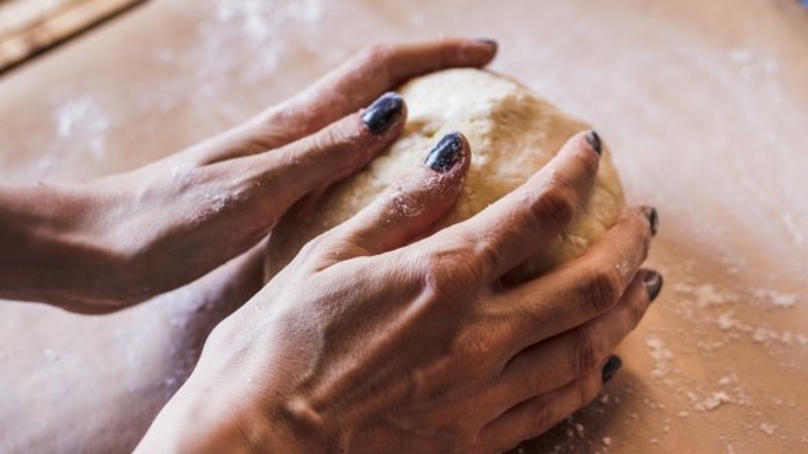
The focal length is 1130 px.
(1) How far apart are the spot at (750, 384) and the kneaded dough near (491, 172) in real space, point to point? Use m.
Solution: 0.164 m.
(2) please estimate depth for the spot at (397, 205)
Use m.
Solution: 0.477 m.
(3) Work out how far the kneaded dough near (491, 172) is from the camera's viewpoint. Use m.
Solution: 0.508 m.
(4) What's the depth of the spot at (57, 220) in this frame? Use m.
Solution: 0.548 m.
(5) I'd like the distance from the camera to the spot at (750, 384). Use m.
Solution: 0.540 m.
(6) depth of the spot at (408, 53)
Use m.
Solution: 0.578 m.
